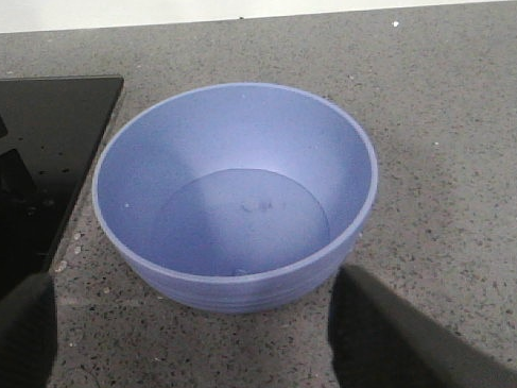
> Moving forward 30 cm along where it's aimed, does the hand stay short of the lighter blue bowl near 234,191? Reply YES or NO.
NO.
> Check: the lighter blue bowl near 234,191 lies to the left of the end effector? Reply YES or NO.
NO.
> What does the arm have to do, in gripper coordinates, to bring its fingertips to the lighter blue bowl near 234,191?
Right: 2.7 cm, down: 6.5 cm and forward: 21.5 cm.
